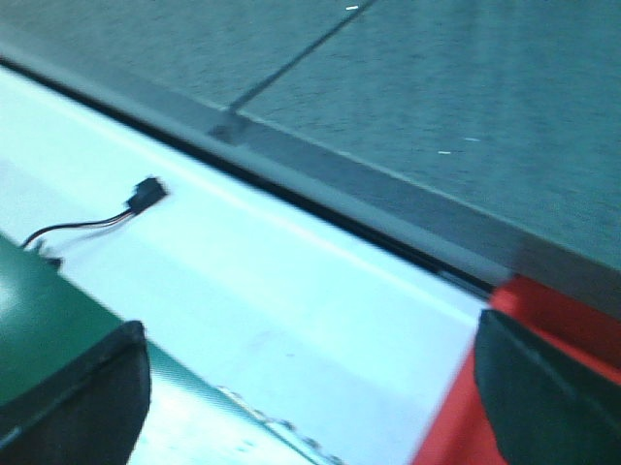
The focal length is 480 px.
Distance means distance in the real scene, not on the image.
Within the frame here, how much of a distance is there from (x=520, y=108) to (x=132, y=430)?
35.8 cm

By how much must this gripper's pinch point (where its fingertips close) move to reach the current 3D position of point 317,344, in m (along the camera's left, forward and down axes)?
(-0.004, 0.222, 0.055)

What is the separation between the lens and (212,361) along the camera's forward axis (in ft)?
1.078

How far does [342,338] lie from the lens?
0.342 meters

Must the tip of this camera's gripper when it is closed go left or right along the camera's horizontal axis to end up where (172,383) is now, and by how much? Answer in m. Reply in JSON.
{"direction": "left", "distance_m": 0.073}

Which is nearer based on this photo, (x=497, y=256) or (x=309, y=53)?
(x=497, y=256)

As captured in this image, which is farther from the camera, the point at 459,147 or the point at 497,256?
the point at 459,147

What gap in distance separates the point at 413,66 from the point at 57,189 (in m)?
0.345

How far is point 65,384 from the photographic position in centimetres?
8.4

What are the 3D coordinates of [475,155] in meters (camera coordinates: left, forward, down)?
(-0.116, 0.331, -0.046)

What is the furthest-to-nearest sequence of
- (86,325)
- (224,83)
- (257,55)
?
(257,55), (224,83), (86,325)

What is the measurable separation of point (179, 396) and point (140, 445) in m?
0.027

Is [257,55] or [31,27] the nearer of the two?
[257,55]

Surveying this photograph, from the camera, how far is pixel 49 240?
0.405 m

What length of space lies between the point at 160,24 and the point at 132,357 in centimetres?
44.8

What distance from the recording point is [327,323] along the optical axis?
1.152 feet

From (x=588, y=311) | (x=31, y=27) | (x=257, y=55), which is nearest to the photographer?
(x=588, y=311)

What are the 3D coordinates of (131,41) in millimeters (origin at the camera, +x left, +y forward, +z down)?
(166, 454, -170)

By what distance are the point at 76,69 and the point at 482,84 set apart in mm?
386

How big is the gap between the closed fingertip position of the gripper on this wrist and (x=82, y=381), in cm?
5.3

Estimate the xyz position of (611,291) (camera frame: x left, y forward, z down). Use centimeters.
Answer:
(-17.2, 27.3, 4.0)

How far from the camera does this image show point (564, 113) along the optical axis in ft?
1.192

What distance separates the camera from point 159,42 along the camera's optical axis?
451mm

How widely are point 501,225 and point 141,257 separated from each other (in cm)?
27.5

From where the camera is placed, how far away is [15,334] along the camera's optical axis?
0.271 metres

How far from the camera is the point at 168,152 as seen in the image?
1.596ft

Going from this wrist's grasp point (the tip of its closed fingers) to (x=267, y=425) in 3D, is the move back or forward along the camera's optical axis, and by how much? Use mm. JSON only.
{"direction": "forward", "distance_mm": 118}
